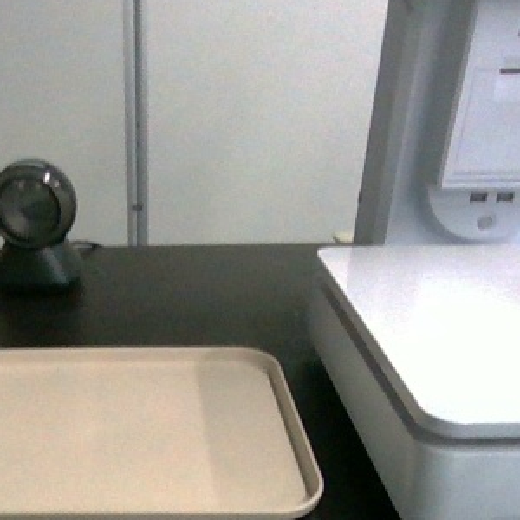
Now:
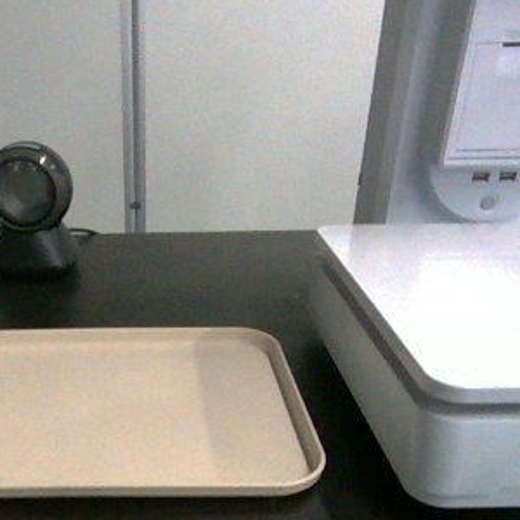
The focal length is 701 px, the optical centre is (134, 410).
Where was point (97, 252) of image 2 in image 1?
[100, 266]
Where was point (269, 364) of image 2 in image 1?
[270, 386]
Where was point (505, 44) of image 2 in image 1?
[502, 70]
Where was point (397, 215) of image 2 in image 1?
[396, 235]
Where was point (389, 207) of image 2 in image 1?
[388, 227]
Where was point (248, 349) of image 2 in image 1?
[249, 370]
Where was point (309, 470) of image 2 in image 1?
[307, 496]
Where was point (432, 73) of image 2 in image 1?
[431, 97]
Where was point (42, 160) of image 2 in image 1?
[46, 178]
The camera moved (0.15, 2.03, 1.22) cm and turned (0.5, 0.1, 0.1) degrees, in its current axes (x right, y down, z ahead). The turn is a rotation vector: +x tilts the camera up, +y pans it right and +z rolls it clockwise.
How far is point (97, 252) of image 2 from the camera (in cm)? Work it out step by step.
In image 1: (100, 266)
Lens distortion: small
Without the rotation = (100, 266) rotated by (-0.5, -0.1, -0.1) degrees = (99, 272)
Disparity in y = 272 − 252 = 20 px
Pixels from centre = 272 − 410 = -138 px
Depth = (focal length × move down − pixels from centre × move ahead) ÷ disparity = (701 × 2.03 − (-138) × 1.22) ÷ 20 = (1423.03 − (-168.36)) ÷ 20 = 1591.39 ÷ 20 = 79.6 cm
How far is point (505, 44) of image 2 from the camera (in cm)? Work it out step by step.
In image 1: (502, 70)
Lens distortion: small
Without the rotation = (502, 70) rotated by (-0.5, -0.1, -0.1) degrees = (498, 77)
Disparity in y = 77 − 44 = 33 px
Pixels from centre = 77 − 410 = -333 px
Depth = (focal length × move down − pixels from centre × move ahead) ÷ disparity = (701 × 2.03 − (-333) × 1.22) ÷ 33 = (1423.03 − (-406.26)) ÷ 33 = 1829.29 ÷ 33 = 55.4 cm
